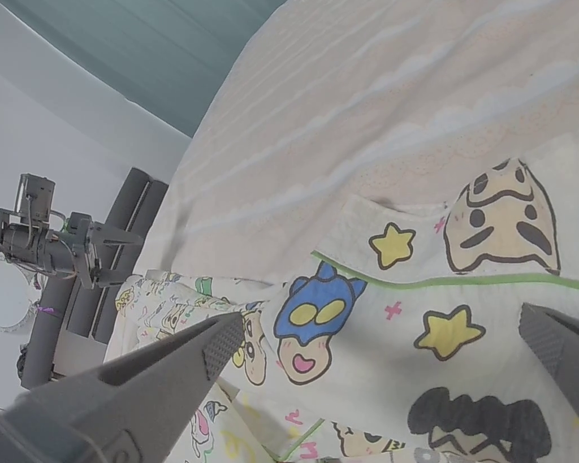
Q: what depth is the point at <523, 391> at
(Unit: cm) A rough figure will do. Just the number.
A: 7
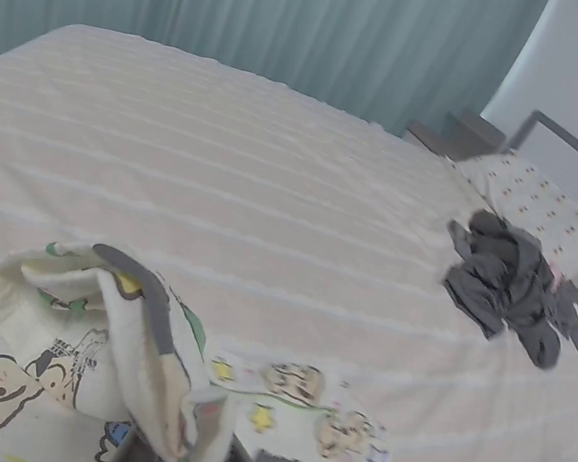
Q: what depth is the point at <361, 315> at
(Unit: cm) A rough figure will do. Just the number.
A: 42
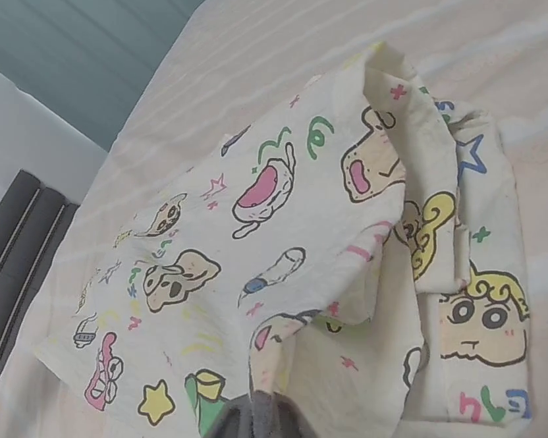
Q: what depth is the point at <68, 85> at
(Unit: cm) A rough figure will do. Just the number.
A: 175
